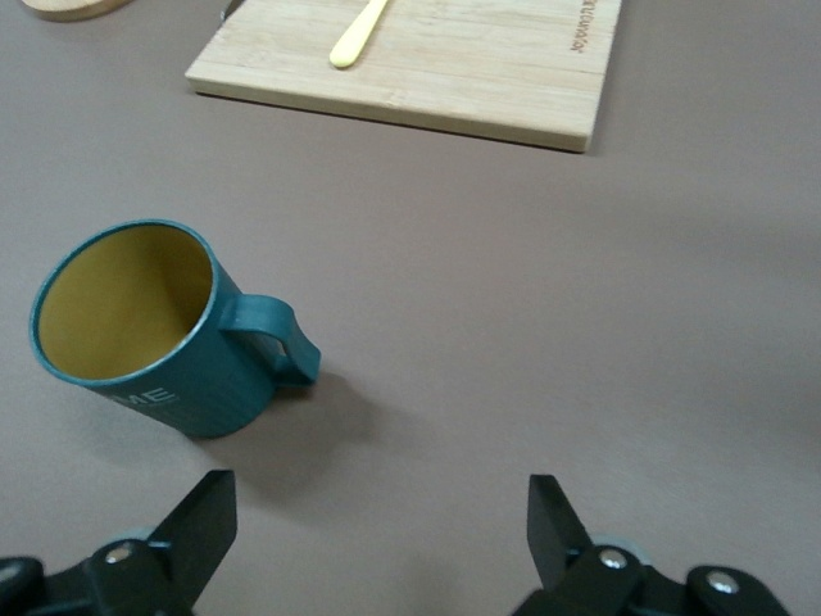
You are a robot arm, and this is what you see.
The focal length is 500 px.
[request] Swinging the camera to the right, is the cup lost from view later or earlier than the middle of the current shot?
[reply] Earlier.
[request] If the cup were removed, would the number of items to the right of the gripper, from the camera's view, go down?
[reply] No.
